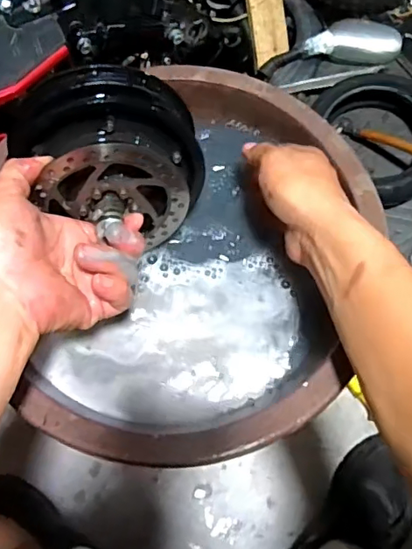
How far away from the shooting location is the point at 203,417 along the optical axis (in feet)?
1.58

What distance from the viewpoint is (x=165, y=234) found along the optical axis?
0.49 m

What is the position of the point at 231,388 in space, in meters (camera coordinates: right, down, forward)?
(0.020, 0.097, 0.489)

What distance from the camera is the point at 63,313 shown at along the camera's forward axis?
361 mm

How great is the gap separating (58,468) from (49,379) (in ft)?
1.30

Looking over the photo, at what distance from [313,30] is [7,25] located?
675 mm

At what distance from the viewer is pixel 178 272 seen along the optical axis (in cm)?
51.1

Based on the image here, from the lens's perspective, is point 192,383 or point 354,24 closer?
point 192,383

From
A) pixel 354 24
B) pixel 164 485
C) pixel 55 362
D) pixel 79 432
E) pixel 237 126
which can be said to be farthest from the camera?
pixel 354 24

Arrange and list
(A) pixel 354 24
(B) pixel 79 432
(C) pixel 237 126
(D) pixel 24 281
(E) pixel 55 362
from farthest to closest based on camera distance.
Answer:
1. (A) pixel 354 24
2. (C) pixel 237 126
3. (E) pixel 55 362
4. (B) pixel 79 432
5. (D) pixel 24 281

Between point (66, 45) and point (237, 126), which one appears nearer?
point (66, 45)

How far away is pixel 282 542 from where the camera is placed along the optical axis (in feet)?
2.67

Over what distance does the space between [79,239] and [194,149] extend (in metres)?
0.13

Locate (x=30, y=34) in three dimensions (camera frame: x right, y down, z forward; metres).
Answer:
(-0.178, -0.242, 0.499)

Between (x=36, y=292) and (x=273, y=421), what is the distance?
200 millimetres

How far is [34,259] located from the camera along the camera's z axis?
0.36 m

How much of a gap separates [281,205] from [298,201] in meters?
0.02

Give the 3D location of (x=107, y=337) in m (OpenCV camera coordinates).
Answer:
(-0.090, 0.056, 0.489)

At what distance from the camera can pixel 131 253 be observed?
0.41 metres

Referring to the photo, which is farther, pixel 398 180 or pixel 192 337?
pixel 398 180

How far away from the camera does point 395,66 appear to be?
0.99 m

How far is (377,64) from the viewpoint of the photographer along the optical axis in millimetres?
985

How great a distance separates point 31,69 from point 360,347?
382 mm
